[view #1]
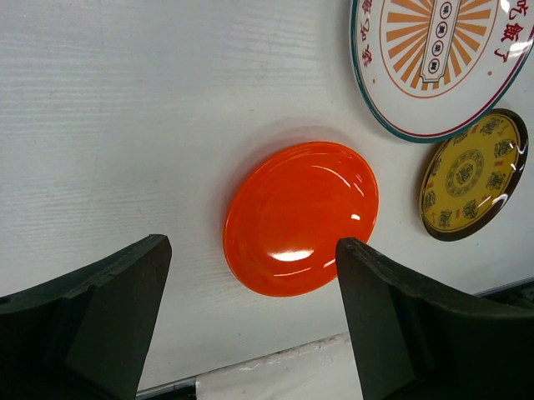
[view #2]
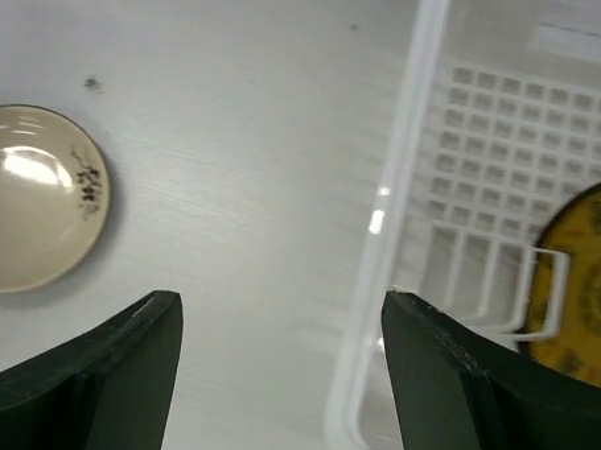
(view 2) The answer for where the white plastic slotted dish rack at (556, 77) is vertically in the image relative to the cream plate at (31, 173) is up.
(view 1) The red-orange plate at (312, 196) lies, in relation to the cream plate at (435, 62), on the left side of it in the image.
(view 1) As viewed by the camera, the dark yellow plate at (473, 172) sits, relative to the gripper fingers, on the right.
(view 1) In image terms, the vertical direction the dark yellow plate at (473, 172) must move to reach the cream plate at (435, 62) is up.
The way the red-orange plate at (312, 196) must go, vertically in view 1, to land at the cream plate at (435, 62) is up.
